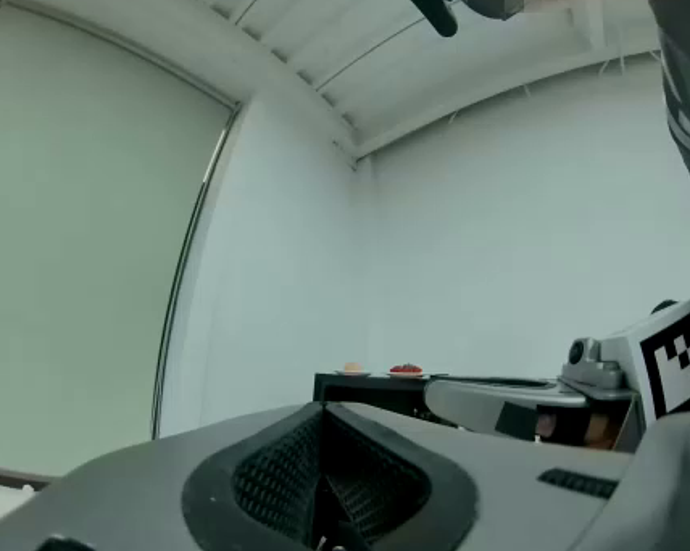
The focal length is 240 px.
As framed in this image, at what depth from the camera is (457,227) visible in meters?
1.39

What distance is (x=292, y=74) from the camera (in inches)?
55.69

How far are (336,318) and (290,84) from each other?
1.58 m

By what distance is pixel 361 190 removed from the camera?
188.7cm

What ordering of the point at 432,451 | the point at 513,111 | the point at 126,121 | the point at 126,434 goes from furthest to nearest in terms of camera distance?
1. the point at 513,111
2. the point at 126,121
3. the point at 126,434
4. the point at 432,451

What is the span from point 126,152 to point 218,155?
1.602ft

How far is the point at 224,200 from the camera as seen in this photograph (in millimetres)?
967

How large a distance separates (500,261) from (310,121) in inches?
62.05

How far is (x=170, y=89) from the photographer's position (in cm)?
97.9

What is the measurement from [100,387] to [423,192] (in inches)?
78.47

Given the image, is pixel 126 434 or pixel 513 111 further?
pixel 513 111

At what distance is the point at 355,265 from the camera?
1682mm

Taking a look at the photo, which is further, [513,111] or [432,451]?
[513,111]

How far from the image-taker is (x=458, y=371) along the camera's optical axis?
1.17 meters

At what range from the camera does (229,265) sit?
0.94 meters

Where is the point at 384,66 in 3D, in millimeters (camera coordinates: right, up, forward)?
(301, 1438, 1398)

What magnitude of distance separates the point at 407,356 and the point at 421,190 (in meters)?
1.09

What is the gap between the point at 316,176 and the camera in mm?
1552

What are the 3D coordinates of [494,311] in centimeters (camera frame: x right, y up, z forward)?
(76.6, -17.9, 115.5)

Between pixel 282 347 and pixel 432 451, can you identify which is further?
pixel 282 347

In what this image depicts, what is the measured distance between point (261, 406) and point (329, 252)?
0.94 metres

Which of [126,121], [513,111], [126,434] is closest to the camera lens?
[126,434]

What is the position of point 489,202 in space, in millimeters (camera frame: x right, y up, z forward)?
(843, 428, 1307)
